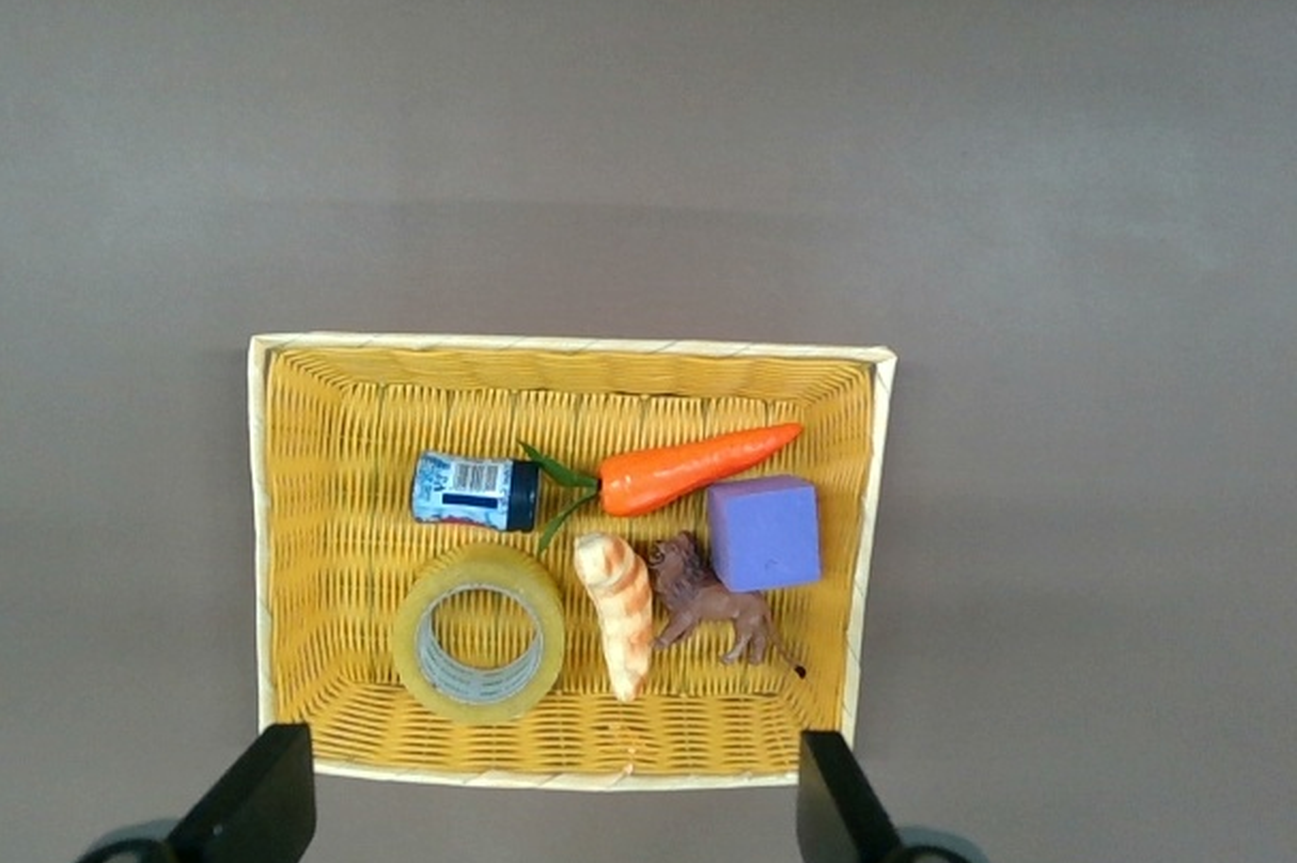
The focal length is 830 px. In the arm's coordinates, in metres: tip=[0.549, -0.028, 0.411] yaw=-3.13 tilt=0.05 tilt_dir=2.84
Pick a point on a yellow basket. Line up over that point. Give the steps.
Yellow basket: pixel (571, 347)
Where the gripper would land: (570, 461)
Gap right in the picture ≈ 0.002 m
Gap up in the picture ≈ 0.076 m
Picture right, in the arm's axes = (cos(yaw), sin(yaw)) = (cos(-3.13), sin(-3.13)) = (-1.000, -0.012)
Picture up, in the arm's axes = (-sin(yaw), cos(yaw)) = (0.012, -1.000)
Move = gap right · picture right + gap up · picture up = 0.002 · (-1.000, -0.012) + 0.076 · (0.012, -1.000) = (-0.001, -0.076) m
Goal = tip + move = (0.549, -0.028) + (-0.001, -0.076) = (0.548, -0.104) m
Length of the move = √((-0.001)² + (-0.076)²) = 0.076 m
Already lined up (within 0.02 m)? 0.076 ≥ 0.02, so no
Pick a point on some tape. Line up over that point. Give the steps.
Tape: pixel (481, 635)
Where the gripper would land: (570, 461)
Gap right in the picture ≈ -0.063 m
Gap up in the picture ≈ -0.120 m
Picture right, in the arm's axes = (cos(yaw), sin(yaw)) = (cos(-3.13), sin(-3.13)) = (-1.000, -0.012)
Picture up, in the arm's axes = (-sin(yaw), cos(yaw)) = (0.012, -1.000)
Move = gap right · picture right + gap up · picture up = -0.063 · (-1.000, -0.012) + (-0.120) · (0.012, -1.000) = (0.062, 0.121) m
Goal = tip + move = (0.549, -0.028) + (0.062, 0.121) = (0.611, 0.093) m
Length of the move = √(0.062² + 0.121²) = 0.136 m
Already lined up (within 0.02 m)? 0.136 ≥ 0.02, so no
